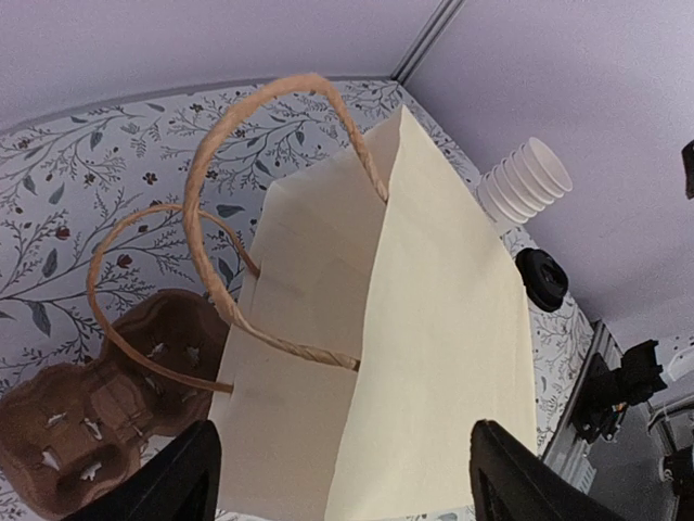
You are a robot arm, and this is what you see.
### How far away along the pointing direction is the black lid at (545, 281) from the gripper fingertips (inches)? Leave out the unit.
12

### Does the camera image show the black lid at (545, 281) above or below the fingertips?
above

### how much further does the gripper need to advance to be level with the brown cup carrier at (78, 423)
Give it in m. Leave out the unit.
0.08

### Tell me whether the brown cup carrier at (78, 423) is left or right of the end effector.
left

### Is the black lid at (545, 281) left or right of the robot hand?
right

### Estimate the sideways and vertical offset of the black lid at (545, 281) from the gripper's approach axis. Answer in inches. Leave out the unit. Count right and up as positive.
10, -5

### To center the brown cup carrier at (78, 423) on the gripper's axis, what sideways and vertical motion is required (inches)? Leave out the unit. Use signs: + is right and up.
-8, -5

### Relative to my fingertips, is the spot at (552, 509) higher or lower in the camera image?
lower

